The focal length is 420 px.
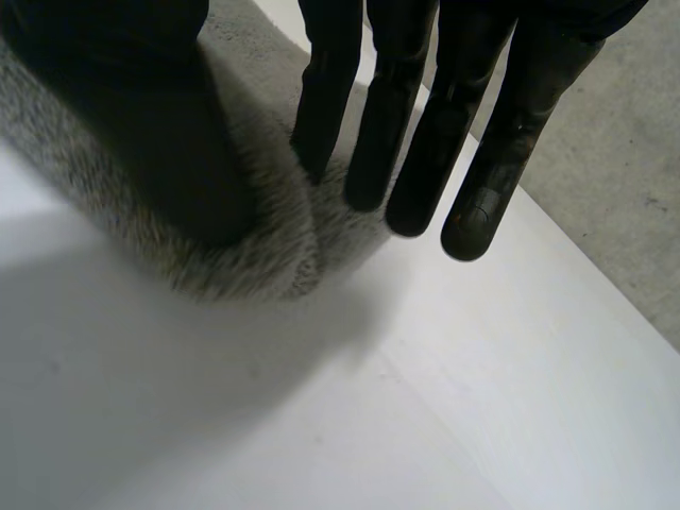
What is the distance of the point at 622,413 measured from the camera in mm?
290

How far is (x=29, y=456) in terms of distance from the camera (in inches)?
3.19

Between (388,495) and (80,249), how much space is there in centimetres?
11.5

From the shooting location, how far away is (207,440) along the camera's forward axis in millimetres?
104

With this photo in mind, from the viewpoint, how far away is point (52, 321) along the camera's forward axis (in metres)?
0.10

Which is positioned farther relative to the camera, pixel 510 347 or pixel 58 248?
pixel 510 347

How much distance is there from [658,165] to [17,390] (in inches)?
26.75

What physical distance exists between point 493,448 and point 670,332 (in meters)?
0.57

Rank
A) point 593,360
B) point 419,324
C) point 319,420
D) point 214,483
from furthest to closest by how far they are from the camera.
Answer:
point 593,360
point 419,324
point 319,420
point 214,483

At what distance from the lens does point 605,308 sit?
46.2cm

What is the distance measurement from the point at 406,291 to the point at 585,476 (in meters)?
0.13

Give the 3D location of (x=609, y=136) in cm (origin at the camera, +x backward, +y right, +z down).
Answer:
(-55.8, 36.7, -15.5)

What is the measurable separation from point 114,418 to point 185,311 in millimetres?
35

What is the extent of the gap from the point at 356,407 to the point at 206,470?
5.7 cm

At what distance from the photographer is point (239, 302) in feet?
0.46

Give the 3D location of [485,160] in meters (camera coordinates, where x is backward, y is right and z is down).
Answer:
(-0.123, 0.044, -0.027)

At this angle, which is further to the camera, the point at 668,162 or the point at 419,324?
the point at 668,162

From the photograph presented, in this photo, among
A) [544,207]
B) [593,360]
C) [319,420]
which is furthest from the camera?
[544,207]

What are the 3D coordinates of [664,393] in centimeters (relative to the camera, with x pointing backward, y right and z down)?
(-39.7, 31.5, 13.6)

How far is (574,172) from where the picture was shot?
0.59 meters

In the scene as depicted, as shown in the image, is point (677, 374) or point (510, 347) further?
point (677, 374)

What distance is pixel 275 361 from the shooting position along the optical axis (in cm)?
13.3

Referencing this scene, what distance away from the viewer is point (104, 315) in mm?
107
